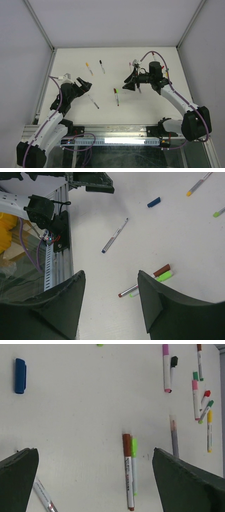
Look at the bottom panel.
### The gripper tips — how far from the blue-tipped pen seen at (50, 509)?
153 mm

### The gripper tips — how far from the brown pen seen at (127, 471)?
229 mm

### The gripper tips — how far from the loose blue cap seen at (20, 375)?
151 mm

### The gripper tips — how far from the green pen seen at (134, 461)?
241 mm

